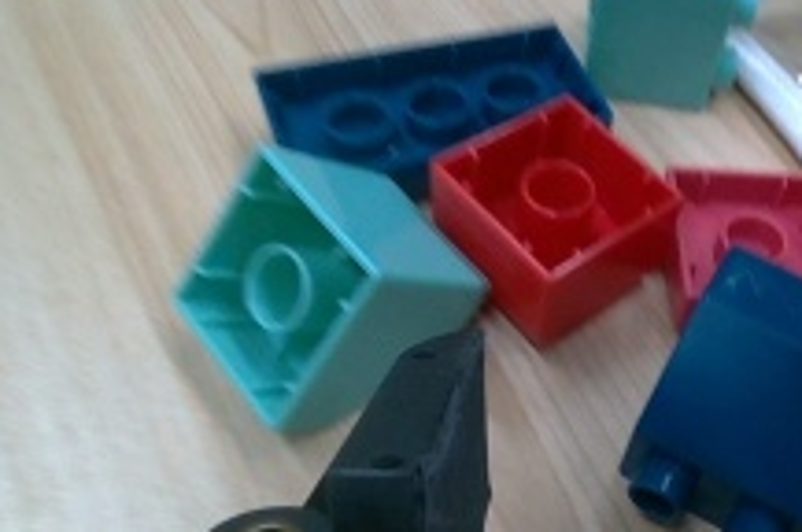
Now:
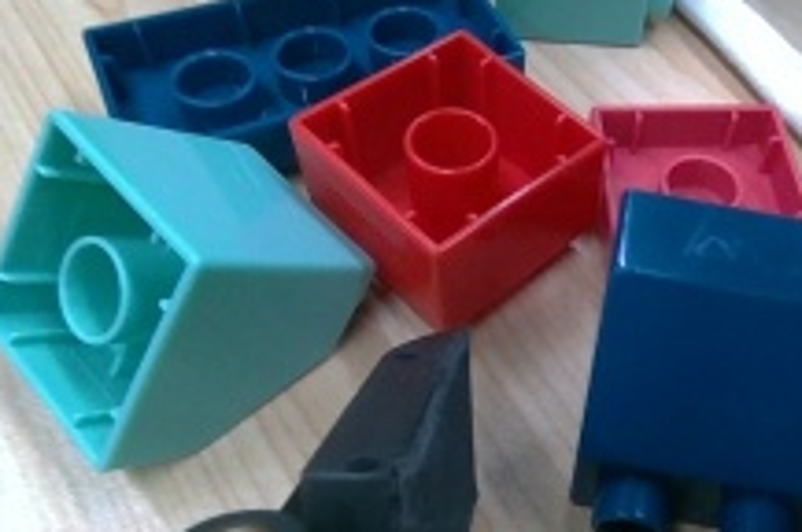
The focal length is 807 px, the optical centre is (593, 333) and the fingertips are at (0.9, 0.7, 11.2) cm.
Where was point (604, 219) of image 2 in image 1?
[674, 261]
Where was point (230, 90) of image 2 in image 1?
[368, 127]
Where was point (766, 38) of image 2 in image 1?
out of view
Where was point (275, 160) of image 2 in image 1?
[408, 191]
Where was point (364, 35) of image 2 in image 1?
[479, 89]
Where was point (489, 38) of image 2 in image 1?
[587, 103]
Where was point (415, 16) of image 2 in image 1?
[522, 76]
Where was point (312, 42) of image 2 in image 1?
[436, 92]
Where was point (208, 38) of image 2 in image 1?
[349, 81]
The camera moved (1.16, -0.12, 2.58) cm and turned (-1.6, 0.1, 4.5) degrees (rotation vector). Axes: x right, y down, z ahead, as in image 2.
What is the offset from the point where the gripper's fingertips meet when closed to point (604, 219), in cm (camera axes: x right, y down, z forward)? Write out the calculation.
Same point in image 1: (674, 261)
Lens distortion: small
Without the rotation = (674, 261) rotated by (1.6, -0.1, -4.5) degrees = (666, 232)
Parallax in x = 666 - 604 = 62 px
Pixels from centre = 666 - 593 = 73 px
Depth = (focal length · move right - pixels from centre · move ahead) / parallax = (807 · 1.16 - 73 · 2.58) / 62 = (936.12 - 188.34) / 62 = 747.78 / 62 = 12.1 cm
Right of the camera = (x - centre x) · depth / focal length = (604 - 593) · 12.1 / 807 = 0.2 cm
Down from the camera = (y - centre y) · depth / focal length = (219 - 333) · 12.1 / 807 = -1.7 cm
Offset = (right, down, depth) - fingertips = (0.2, -1.7, 12.1) - (0.9, 0.7, 11.2) = (-0.7, -2.4, 0.9) cm
Would the fingertips close on that exact spot? no
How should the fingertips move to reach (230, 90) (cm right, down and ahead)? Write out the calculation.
Same point in image 1: (368, 127)
Lens distortion: small
Without the rotation = (368, 127) rotated by (1.6, -0.1, -4.5) degrees = (348, 121)
Parallax in x = 348 - 230 = 118 px
Pixels from centre = 348 - 593 = -245 px
Depth = (focal length · move right - pixels from centre · move ahead) / parallax = (807 · 1.16 - (-245) · 2.58) / 118 = (936.12 - (-632.1)) / 118 = 1568.22 / 118 = 13.3 cm
Right of the camera = (x - centre x) · depth / focal length = (230 - 593) · 13.3 / 807 = -6.0 cm
Down from the camera = (y - centre y) · depth / focal length = (90 - 333) · 13.3 / 807 = -4.0 cm
Offset = (right, down, depth) - fingertips = (-6.0, -4.0, 13.3) - (0.9, 0.7, 11.2) = (-6.9, -4.7, 2.1) cm
Would the fingertips close on that exact spot? no
